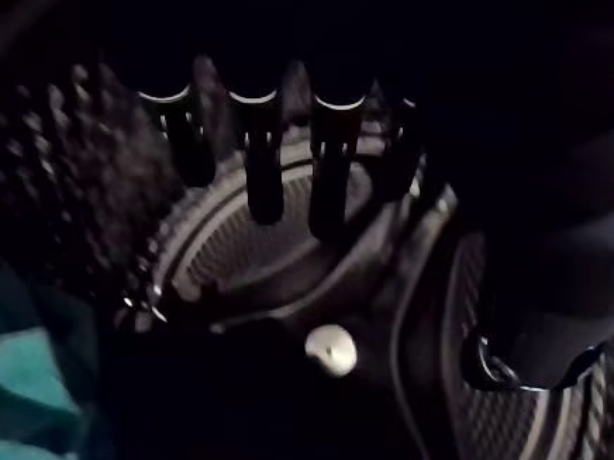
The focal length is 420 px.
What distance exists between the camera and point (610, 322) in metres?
0.07

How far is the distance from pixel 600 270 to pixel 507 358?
1.54 inches

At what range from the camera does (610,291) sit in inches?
2.60

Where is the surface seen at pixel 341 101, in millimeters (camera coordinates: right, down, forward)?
(8, -29, 98)

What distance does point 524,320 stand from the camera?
0.08 metres

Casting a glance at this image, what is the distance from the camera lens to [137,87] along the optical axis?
0.11 meters

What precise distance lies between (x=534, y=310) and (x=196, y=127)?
10.4cm

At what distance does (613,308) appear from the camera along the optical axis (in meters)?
0.07

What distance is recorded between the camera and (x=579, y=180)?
0.06 meters

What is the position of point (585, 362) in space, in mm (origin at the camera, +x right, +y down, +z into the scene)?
(65, 31, 93)

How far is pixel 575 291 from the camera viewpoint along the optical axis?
0.07 metres

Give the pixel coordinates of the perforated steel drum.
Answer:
[523,456]

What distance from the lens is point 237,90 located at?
0.367 ft
